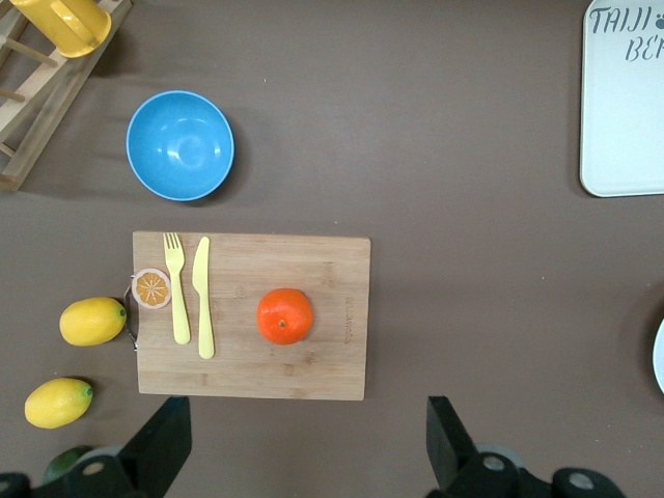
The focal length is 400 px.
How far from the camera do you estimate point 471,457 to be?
4.35 inches

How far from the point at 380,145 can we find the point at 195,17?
0.987ft

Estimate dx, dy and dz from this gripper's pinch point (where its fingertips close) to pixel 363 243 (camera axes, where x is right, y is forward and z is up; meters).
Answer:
(0.049, 0.392, 0.076)

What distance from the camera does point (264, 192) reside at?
1.845 feet

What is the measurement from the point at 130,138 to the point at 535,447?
0.723 m

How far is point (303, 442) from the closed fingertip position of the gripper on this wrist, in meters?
0.499

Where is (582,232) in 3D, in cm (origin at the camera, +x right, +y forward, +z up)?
(35.3, 57.0, 2.9)

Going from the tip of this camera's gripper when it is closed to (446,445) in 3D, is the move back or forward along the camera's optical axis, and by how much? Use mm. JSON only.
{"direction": "back", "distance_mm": 44}

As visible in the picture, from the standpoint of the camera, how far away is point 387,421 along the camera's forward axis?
60.4 centimetres

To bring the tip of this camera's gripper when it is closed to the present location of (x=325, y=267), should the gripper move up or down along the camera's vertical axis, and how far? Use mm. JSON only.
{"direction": "up", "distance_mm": 43}

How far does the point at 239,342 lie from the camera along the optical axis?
0.575 meters

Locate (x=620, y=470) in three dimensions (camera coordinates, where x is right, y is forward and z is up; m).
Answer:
(0.440, 0.615, -0.334)

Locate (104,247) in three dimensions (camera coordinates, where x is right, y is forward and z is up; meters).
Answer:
(-0.330, 0.571, 0.009)

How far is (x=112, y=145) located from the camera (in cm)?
55.4

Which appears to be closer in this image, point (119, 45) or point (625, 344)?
point (119, 45)

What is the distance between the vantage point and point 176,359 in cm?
57.8

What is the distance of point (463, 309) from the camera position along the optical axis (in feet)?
1.914

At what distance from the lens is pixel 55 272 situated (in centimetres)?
57.5

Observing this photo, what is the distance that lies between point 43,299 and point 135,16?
418 millimetres

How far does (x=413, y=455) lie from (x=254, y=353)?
290 millimetres

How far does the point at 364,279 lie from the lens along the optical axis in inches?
22.17

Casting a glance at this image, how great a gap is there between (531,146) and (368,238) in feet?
0.850

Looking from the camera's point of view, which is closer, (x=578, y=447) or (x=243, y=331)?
(x=243, y=331)

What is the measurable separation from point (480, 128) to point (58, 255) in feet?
2.046

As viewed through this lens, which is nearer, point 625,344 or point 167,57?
point 167,57
